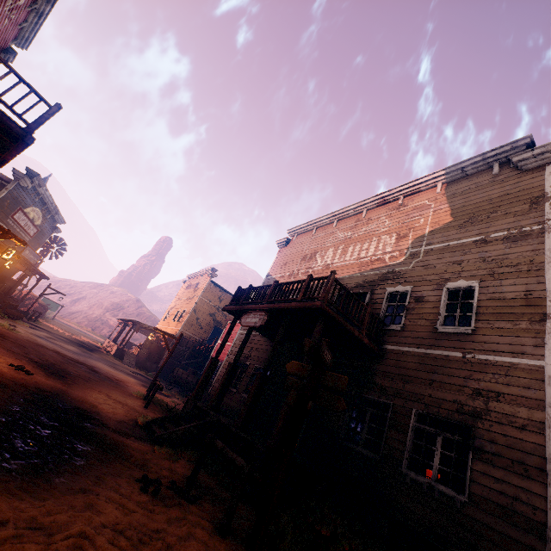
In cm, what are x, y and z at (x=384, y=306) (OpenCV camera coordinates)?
(397, 112, 1005)

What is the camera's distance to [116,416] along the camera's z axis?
7621mm

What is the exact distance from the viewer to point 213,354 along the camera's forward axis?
24.5 meters

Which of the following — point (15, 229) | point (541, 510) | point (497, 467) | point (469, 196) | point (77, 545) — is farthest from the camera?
point (15, 229)

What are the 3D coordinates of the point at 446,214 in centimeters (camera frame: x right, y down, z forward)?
(646, -229, 1041)

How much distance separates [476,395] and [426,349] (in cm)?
169

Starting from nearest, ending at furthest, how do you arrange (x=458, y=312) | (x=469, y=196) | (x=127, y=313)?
(x=458, y=312), (x=469, y=196), (x=127, y=313)

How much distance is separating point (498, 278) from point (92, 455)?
10.3 m

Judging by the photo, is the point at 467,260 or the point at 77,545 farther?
the point at 467,260

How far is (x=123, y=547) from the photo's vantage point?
2936 millimetres

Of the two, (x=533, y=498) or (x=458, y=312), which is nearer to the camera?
(x=533, y=498)

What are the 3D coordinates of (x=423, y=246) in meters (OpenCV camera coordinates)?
(5.55, -1.08, 10.36)

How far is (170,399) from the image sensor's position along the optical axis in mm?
15594

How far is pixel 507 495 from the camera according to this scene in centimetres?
534

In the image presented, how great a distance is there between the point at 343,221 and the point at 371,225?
2.30 m

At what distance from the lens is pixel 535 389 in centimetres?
591

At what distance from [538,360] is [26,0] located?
21196 millimetres

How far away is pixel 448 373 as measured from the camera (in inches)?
287

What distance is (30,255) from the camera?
825 inches

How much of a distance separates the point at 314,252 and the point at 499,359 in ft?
34.0

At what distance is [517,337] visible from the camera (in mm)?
6645

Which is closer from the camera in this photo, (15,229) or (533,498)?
(533,498)

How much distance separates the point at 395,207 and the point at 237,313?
8.80 meters
